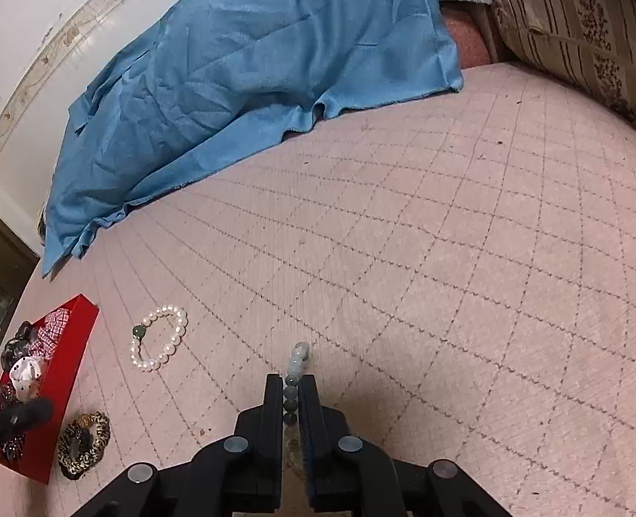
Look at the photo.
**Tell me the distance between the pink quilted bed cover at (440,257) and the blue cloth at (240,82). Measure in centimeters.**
around 40.8 cm

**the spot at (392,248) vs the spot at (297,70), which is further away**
the spot at (297,70)

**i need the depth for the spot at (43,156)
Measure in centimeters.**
around 75.2 cm

